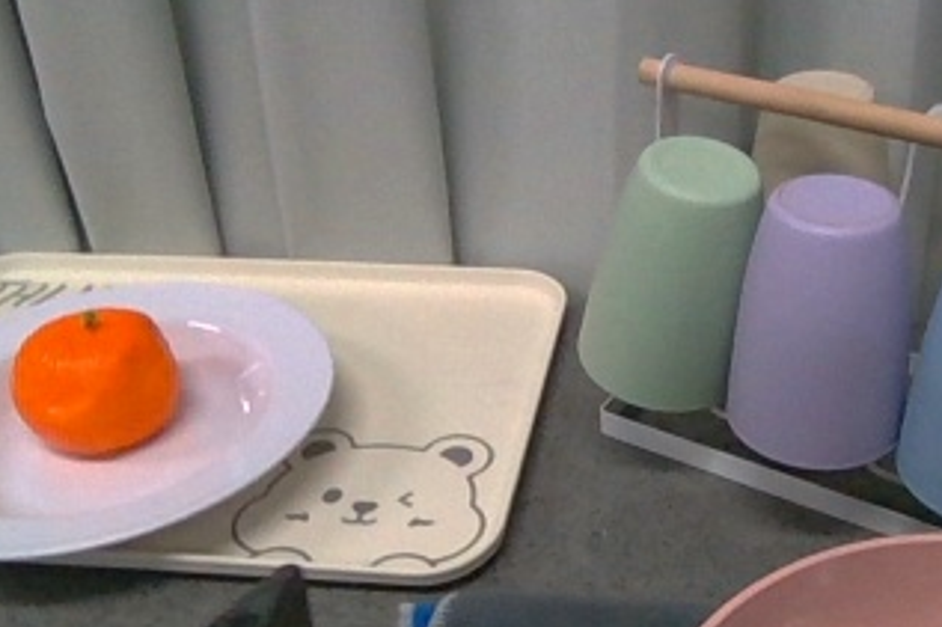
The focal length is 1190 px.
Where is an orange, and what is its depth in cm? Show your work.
Position in the image: (93, 378)
Opposite edges: (95, 310), (95, 456)
Span in the image = 456 − 310 = 146 px
Physical span ≈ 7.1 cm
Distance from the camera = focal length × physical span ÷ span in the image = 1190 × 7.1 ÷ 146 = 57.9 cm
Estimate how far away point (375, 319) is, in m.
0.699
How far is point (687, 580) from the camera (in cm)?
51.4
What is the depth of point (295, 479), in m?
0.571
